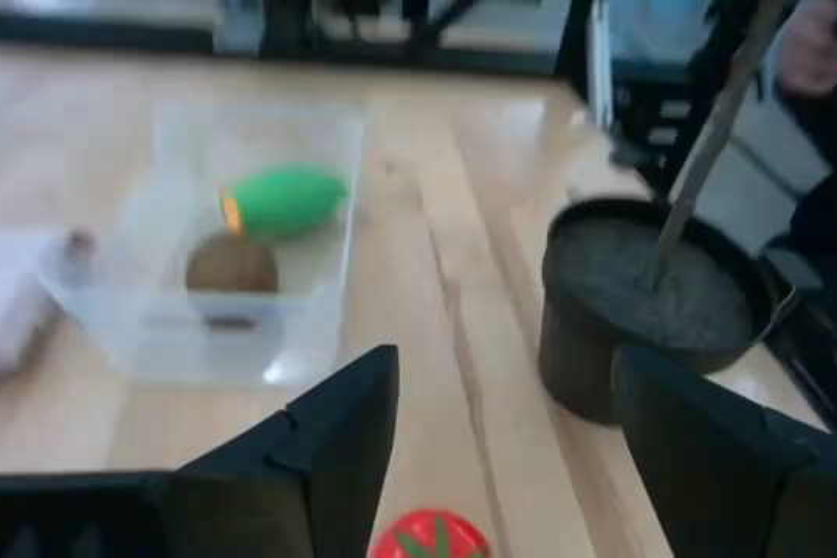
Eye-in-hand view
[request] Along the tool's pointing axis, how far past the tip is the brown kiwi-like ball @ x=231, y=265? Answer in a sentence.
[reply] The remaining forward travel before the fingers are even with the brown kiwi-like ball @ x=231, y=265 is 179 mm.
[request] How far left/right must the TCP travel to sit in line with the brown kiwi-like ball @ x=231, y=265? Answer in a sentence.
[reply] The lateral move that lines the hand up with the brown kiwi-like ball @ x=231, y=265 is 146 mm to the left.
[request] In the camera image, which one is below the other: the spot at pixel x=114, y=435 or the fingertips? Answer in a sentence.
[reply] In the camera image, the spot at pixel x=114, y=435 is below the fingertips.
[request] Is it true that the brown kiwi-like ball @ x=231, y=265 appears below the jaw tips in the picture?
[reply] No.
